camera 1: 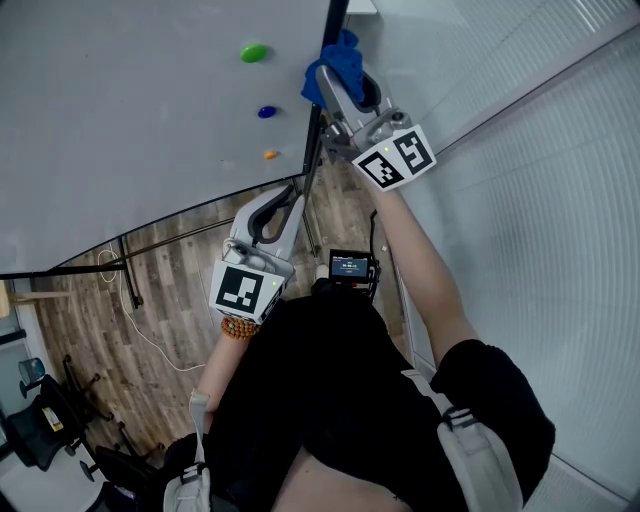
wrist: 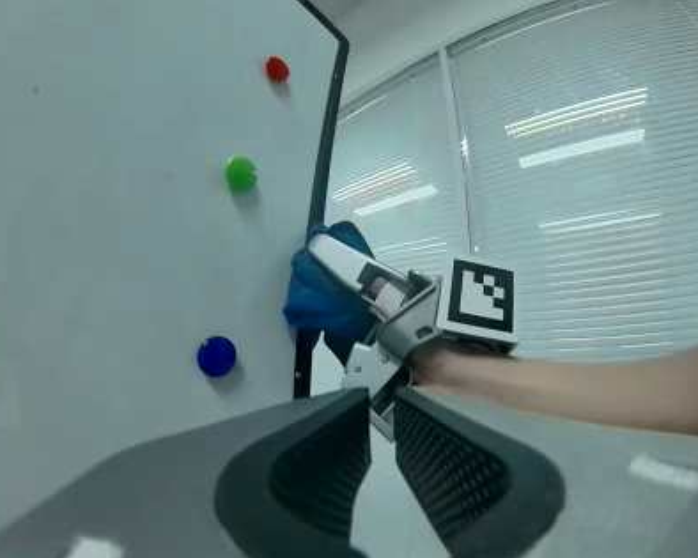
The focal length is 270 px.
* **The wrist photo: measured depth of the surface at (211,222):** 219 mm
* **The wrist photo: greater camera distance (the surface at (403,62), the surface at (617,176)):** The surface at (403,62)
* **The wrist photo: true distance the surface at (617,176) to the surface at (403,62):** 984 mm
